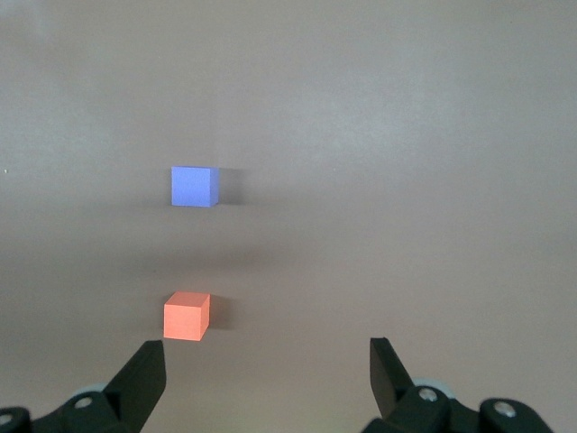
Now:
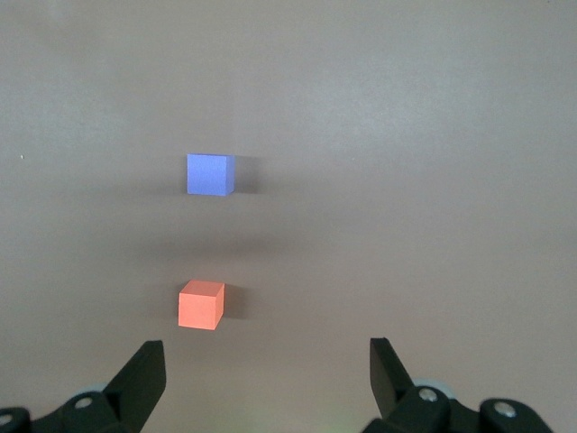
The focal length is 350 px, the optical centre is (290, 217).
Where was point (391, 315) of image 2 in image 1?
[375, 322]
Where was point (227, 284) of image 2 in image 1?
[213, 295]
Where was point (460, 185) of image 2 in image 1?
[437, 193]
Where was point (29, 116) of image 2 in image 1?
[13, 131]
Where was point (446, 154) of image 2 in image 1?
[423, 164]
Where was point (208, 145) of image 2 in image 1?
[193, 158]
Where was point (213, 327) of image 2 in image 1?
[198, 338]
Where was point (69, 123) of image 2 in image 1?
[54, 137]
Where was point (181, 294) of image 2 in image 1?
[166, 305]
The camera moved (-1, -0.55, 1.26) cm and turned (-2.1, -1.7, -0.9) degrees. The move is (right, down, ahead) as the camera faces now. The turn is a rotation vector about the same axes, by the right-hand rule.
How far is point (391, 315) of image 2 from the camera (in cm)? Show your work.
Same point in image 1: (375, 322)
Lens distortion: small
Without the rotation = (375, 322) rotated by (2.1, 1.7, 0.9) degrees = (384, 310)
Disparity in x = 384 - 391 = -7 px, too small to triangulate
Estimated depth ≈ 61.9 cm
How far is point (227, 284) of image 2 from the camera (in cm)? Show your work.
Same point in image 1: (213, 295)
Lens distortion: small
Without the rotation = (213, 295) rotated by (2.1, 1.7, 0.9) degrees = (223, 280)
Disparity in x = 223 - 227 = -4 px, too small to triangulate
Estimated depth ≈ 62.5 cm
